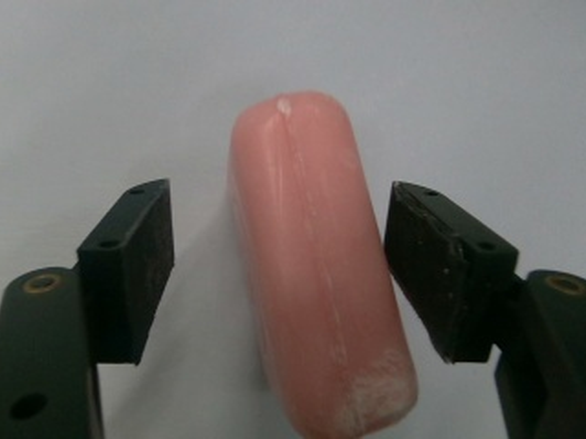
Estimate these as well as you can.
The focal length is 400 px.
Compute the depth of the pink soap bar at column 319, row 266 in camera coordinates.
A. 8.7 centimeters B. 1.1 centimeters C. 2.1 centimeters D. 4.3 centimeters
A

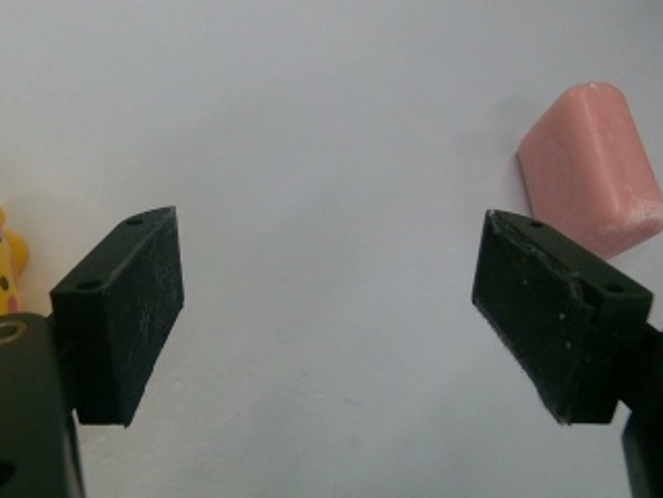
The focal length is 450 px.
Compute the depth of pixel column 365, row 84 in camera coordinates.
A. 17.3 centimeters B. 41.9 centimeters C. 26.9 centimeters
C

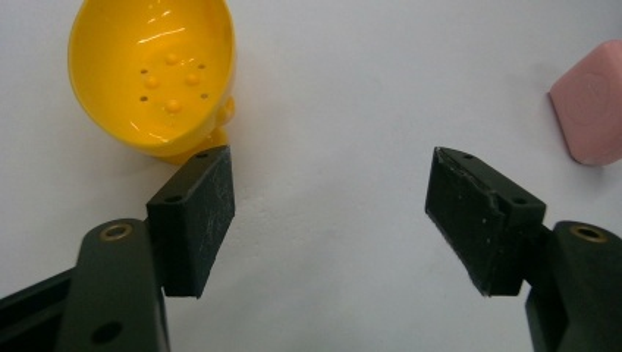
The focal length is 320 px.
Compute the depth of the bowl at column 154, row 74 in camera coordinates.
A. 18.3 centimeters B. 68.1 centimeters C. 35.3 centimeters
A

